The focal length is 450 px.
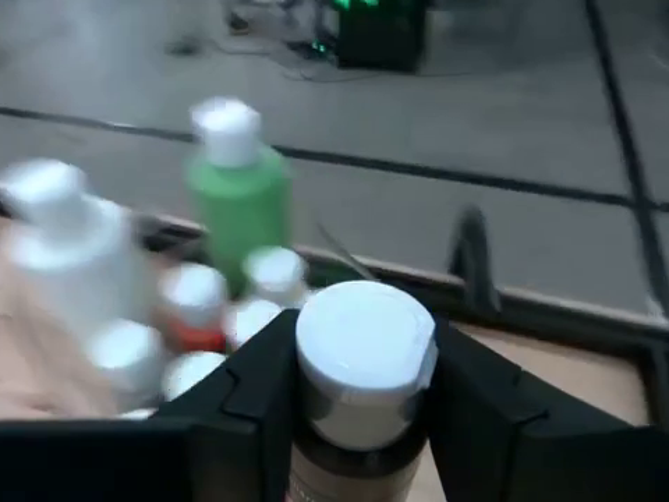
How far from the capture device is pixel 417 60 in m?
2.65

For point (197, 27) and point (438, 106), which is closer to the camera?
point (438, 106)

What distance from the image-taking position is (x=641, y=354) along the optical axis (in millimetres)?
301

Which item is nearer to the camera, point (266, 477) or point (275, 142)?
point (266, 477)

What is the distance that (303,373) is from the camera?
0.271 ft

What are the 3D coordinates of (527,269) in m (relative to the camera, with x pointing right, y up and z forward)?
(0.646, -0.063, 1.545)

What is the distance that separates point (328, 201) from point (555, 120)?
1.24 meters

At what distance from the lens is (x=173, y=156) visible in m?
2.11

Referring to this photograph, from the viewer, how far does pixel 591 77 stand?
8.392 feet

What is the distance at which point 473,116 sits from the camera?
89.80 inches

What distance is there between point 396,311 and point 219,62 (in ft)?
10.26

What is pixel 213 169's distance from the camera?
224mm

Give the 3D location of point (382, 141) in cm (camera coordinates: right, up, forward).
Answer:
(22.2, 51.2, 213.8)

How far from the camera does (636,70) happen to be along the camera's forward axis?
8.492 ft

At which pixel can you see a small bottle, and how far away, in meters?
(365, 354), 0.080 meters

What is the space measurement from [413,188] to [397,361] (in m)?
1.84

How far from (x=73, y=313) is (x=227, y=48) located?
319.1 cm

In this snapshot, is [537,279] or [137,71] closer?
[537,279]
